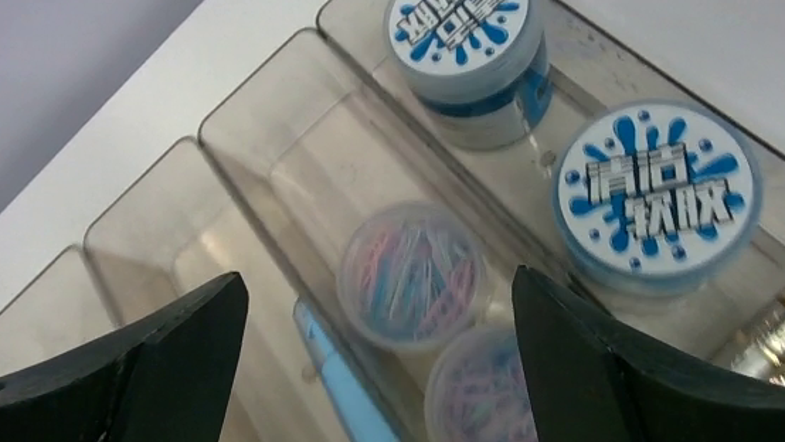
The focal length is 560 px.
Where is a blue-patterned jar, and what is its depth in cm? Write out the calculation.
Location: (466, 40)
Endpoints: (406, 83), (541, 16)
Size in pixels = sqrt((541 - 406)**2 + (83 - 16)**2) = 151 px
Physical size ~ 6.1 cm
Depth = focal length * physical size / size in pixels = 560 * 6.1 / 151 = 22.6 cm
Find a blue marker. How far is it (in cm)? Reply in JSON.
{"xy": [364, 425], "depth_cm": 24.2}
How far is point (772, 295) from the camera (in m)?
0.219
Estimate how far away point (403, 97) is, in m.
0.304
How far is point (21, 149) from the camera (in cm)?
40.1
